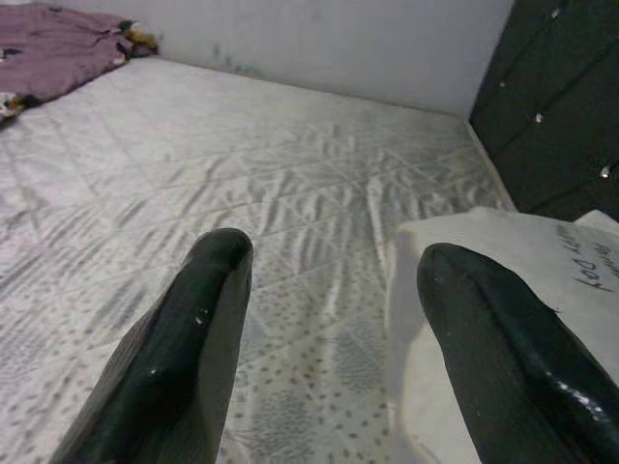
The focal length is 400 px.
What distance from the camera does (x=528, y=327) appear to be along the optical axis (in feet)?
0.213

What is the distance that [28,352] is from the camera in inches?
17.30

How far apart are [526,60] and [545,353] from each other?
109.9 centimetres

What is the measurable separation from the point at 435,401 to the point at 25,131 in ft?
3.022

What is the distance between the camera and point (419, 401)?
359mm

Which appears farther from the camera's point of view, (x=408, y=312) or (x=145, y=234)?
(x=145, y=234)

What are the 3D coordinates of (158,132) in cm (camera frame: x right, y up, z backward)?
(-35.0, 22.7, -89.7)

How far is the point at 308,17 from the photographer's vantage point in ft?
3.938

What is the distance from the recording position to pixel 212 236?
9.6 cm

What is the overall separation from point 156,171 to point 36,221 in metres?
0.228

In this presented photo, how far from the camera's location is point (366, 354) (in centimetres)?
51.3

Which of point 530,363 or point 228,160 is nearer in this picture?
point 530,363

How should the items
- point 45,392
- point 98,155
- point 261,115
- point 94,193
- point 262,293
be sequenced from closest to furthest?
point 45,392
point 262,293
point 94,193
point 98,155
point 261,115

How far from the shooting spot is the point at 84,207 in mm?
654

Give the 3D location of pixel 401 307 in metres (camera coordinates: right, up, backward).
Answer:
(0.111, -0.093, -0.484)

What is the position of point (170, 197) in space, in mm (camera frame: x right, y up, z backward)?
(-254, 62, -709)

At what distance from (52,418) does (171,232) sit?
1.009ft

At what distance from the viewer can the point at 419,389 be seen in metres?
0.367

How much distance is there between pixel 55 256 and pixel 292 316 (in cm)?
34.7

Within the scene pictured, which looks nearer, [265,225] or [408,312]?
[408,312]

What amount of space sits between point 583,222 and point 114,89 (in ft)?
3.680

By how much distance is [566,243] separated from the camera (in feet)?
1.601

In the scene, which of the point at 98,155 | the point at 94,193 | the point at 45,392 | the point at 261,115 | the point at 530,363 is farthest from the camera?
the point at 261,115
